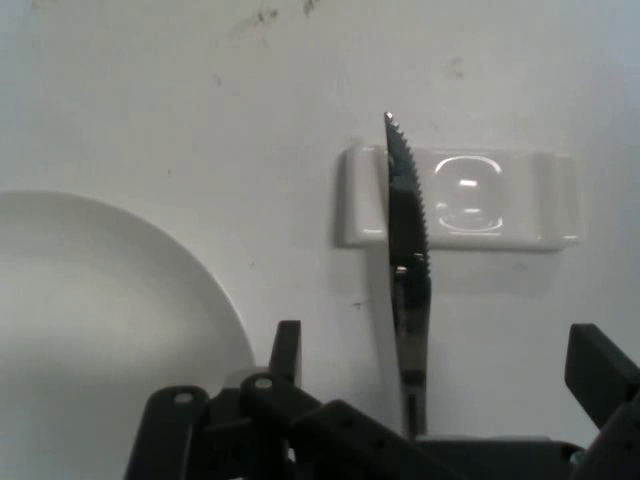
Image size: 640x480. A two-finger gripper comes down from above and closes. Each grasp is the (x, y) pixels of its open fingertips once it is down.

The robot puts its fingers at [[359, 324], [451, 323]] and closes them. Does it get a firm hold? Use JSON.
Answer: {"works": true}

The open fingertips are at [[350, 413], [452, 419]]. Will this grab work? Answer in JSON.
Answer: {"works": false, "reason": "off_balance"}

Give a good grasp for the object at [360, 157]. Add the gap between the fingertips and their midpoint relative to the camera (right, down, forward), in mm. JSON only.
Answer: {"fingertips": [[372, 272], [575, 271]], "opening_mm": 90, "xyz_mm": [67, 14, 265]}

